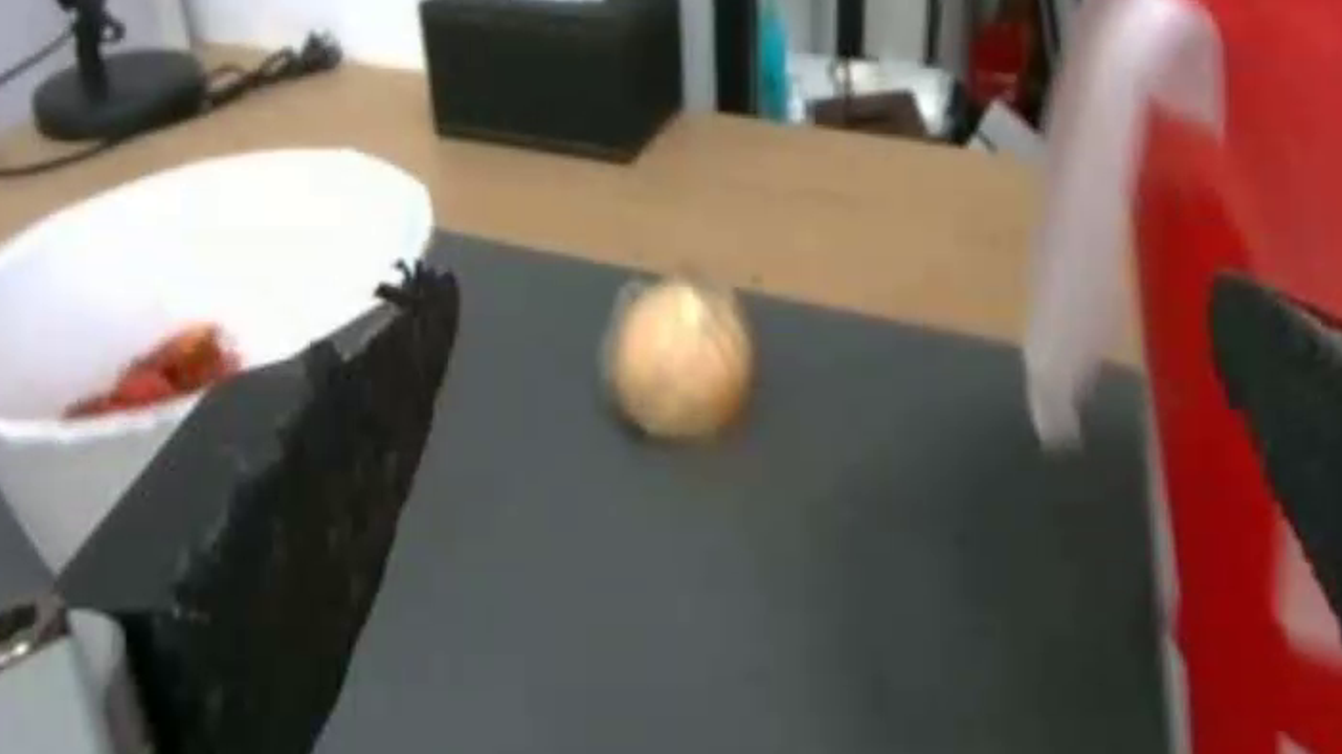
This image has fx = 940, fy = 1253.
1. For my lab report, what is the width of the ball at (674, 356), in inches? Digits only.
3
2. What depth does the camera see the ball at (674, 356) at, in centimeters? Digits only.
51
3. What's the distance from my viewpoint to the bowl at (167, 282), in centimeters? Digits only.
55
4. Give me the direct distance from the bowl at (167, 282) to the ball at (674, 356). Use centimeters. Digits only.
31
